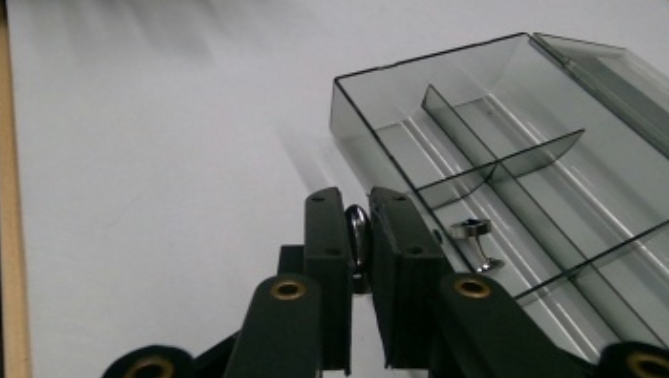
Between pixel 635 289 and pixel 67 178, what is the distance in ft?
0.911

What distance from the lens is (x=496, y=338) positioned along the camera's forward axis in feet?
0.189

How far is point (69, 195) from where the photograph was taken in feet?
0.644

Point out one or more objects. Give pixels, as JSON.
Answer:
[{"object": "box", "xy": [528, 193]}]

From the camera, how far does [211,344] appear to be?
16.3 cm

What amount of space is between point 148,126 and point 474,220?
0.589 ft

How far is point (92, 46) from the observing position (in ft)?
0.860

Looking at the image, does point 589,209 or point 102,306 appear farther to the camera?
point 589,209

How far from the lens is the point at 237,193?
0.680 ft

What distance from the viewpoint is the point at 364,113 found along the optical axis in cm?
22.5

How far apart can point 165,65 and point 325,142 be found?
0.117 metres

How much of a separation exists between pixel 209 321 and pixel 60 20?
9.47 inches

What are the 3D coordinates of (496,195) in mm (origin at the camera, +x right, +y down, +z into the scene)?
(82, 3, 213)

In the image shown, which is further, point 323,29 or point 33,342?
point 323,29

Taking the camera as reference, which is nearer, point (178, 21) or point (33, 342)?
point (33, 342)

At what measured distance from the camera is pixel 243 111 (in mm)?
241

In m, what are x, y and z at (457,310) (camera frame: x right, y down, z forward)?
(0.019, 0.019, 0.064)

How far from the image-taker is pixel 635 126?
0.677 feet
